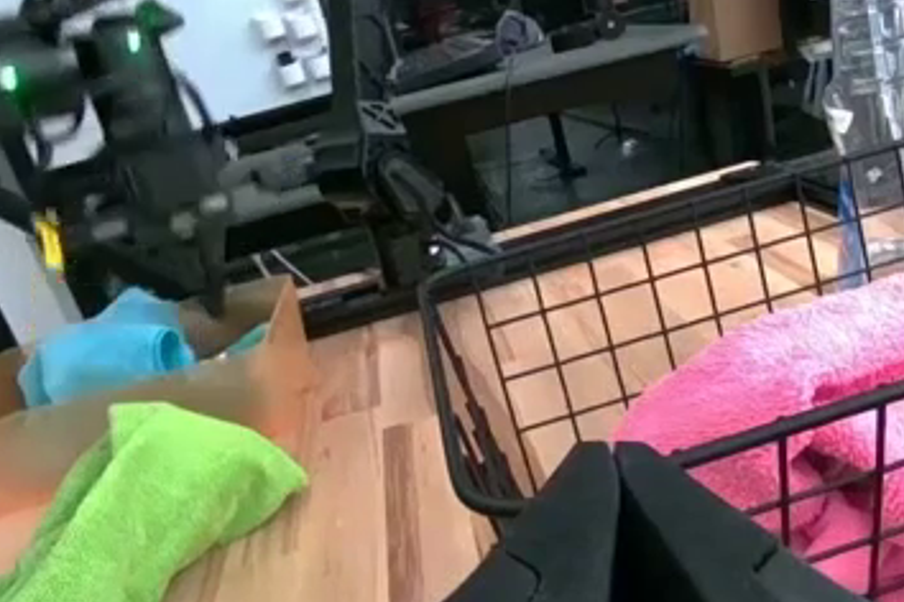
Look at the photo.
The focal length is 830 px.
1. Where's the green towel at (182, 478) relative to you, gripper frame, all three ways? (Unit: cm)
19 cm left; 16 cm down; 27 cm forward
